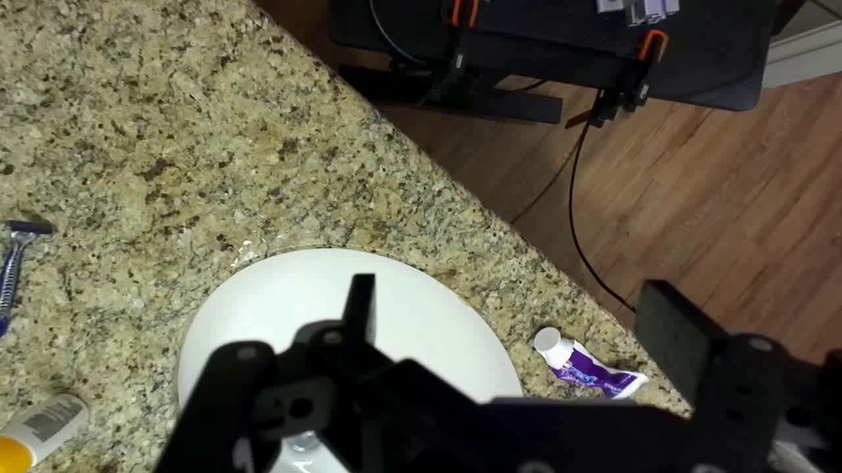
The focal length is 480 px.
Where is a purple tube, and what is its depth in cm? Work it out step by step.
Pixel: (589, 371)
Endpoints: (532, 340), (633, 393)
Span in the image = sqrt((633 - 532)^2 + (393 - 340)^2) = 114 px
Actual span ≈ 13.9 cm
Depth = focal length * actual span / span in the image = 480 * 13.9 / 114 = 58.5 cm
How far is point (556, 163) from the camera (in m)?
1.433
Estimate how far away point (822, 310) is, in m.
1.644
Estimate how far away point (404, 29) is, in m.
0.621
